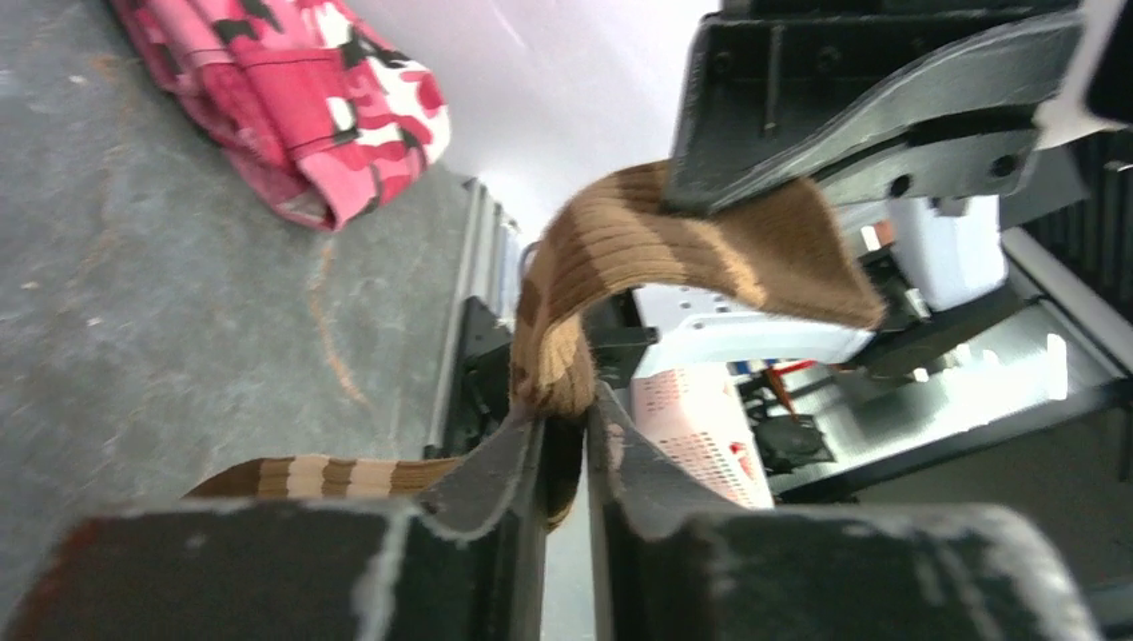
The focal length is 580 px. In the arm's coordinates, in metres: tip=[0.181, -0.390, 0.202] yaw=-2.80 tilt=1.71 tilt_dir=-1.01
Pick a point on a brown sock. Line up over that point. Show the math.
Brown sock: at (764, 254)
Where the gripper would land: (139, 610)
Offset right in the picture ≈ -0.004 m
Offset up in the picture ≈ 0.010 m
Picture right, in the arm's axes = (cos(yaw), sin(yaw)) = (cos(-2.80), sin(-2.80)) = (-0.942, -0.335)
Picture up, in the arm's axes = (-sin(yaw), cos(yaw)) = (0.335, -0.942)
Move = offset right · picture right + offset up · picture up = -0.004 · (-0.942, -0.335) + 0.010 · (0.335, -0.942) = (0.007, -0.008) m
Goal = tip + move = (0.181, -0.390) + (0.007, -0.008) = (0.188, -0.398) m
Length of the move = √(0.007² + (-0.008)²) = 0.011 m
Already lined up (within 0.02 m)? 0.011 < 0.02, so yes
